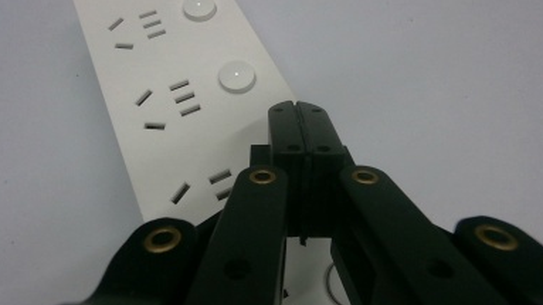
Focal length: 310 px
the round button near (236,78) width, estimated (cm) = 1.5
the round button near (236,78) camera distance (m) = 0.122
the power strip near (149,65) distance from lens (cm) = 12.5
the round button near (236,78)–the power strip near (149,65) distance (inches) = 1.4
